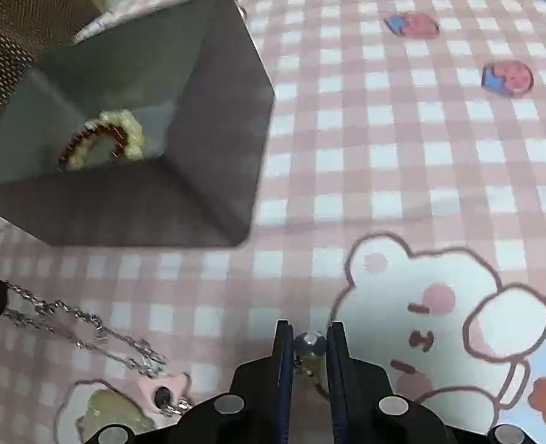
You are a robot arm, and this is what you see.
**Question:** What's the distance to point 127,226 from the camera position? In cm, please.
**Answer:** About 15.5 centimetres.

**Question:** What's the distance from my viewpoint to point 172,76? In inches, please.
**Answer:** About 7.7 inches.

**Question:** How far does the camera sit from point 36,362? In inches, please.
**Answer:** About 6.7 inches.

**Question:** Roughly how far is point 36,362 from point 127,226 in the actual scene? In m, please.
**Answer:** About 0.104 metres.

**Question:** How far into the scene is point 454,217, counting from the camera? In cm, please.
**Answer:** About 13.6 centimetres.

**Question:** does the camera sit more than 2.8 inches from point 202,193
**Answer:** Yes.

